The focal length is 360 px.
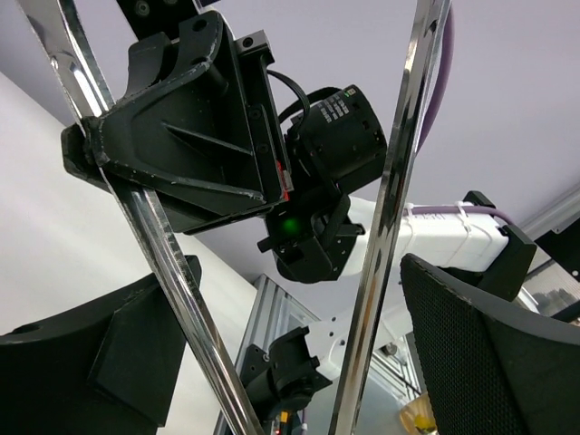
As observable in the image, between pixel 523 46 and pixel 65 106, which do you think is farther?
pixel 65 106

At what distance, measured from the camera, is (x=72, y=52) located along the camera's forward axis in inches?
3.72

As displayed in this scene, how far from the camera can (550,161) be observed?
68.5 centimetres

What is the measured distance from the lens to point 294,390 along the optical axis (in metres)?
0.47

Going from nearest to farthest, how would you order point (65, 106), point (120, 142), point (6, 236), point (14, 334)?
point (14, 334)
point (120, 142)
point (6, 236)
point (65, 106)

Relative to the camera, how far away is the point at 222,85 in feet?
0.55

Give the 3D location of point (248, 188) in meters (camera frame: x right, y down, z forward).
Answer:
(-0.021, -0.014, 0.162)

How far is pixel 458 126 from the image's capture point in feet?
2.19

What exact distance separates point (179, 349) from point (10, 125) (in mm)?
619

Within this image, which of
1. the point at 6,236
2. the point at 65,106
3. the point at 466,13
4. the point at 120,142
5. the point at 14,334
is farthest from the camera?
the point at 65,106

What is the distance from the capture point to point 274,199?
16.4 centimetres

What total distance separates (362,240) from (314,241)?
55 mm

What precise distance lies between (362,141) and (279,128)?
0.08 metres

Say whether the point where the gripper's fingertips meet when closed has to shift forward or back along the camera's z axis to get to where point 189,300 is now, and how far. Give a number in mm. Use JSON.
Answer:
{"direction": "back", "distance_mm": 41}

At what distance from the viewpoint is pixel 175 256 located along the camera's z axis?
108 mm

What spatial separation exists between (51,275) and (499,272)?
52.8cm

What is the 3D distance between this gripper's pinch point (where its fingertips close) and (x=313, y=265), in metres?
0.14

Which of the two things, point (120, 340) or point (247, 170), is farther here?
point (247, 170)

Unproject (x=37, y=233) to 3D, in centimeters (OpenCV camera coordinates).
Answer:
(-34.0, 2.0, 46.3)

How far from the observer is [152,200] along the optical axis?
0.363 feet

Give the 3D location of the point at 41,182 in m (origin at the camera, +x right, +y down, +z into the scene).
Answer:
(-0.376, -0.053, 0.520)

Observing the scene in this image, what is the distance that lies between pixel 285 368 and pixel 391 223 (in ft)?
1.34

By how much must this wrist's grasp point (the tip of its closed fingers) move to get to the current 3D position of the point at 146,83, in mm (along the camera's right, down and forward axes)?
(-69, -81, 12)

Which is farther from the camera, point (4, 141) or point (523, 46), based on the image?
point (523, 46)

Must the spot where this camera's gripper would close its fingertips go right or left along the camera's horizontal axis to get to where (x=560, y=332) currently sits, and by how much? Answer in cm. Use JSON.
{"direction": "right", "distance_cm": 5.4}

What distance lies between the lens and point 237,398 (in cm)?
11.7

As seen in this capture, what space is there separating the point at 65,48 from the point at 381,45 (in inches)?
24.19
